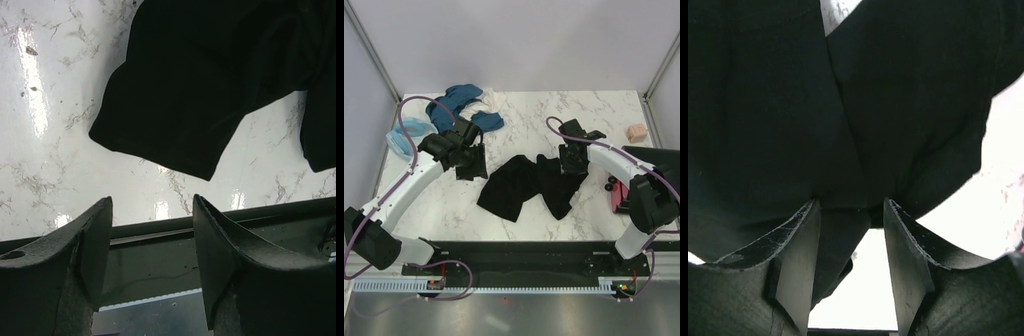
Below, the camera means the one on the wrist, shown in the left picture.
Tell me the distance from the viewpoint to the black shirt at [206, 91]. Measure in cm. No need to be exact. Roughly 26 cm.
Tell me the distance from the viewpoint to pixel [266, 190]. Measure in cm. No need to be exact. Roughly 40 cm.
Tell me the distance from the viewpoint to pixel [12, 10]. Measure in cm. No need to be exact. Roughly 22 cm.
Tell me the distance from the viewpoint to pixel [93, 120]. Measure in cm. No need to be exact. Roughly 29 cm.
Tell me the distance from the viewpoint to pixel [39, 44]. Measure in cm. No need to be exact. Roughly 24 cm.
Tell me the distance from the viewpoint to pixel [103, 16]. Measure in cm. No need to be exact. Roughly 24 cm.
